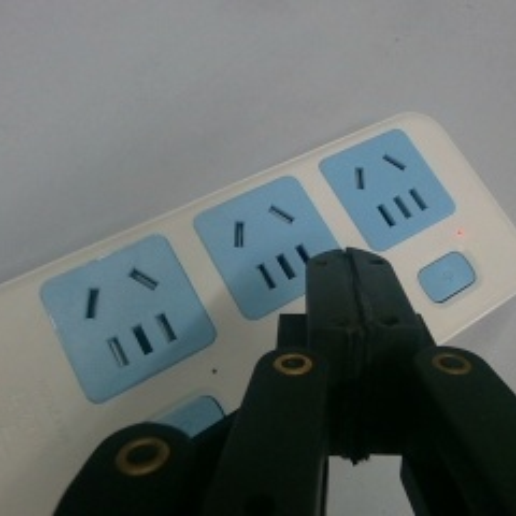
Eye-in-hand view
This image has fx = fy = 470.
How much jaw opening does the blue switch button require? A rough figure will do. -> 1 cm.
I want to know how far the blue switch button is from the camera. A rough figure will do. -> 14 cm.
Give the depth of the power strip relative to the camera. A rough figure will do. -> 12 cm.
